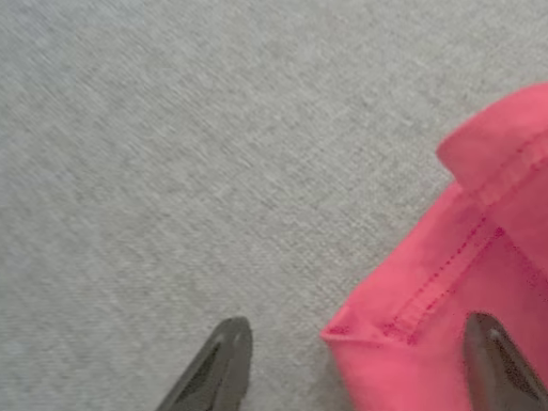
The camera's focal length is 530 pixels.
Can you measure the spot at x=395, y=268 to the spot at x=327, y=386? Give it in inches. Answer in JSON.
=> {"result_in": 1.2}
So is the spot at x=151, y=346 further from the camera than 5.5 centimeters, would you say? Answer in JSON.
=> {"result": true}
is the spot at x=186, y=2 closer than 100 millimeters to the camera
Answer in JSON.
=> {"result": false}
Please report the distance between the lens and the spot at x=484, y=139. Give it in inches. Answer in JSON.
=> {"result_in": 3.6}
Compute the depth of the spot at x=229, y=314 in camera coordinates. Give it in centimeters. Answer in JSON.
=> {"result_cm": 11.2}
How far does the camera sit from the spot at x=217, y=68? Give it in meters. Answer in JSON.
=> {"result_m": 0.162}
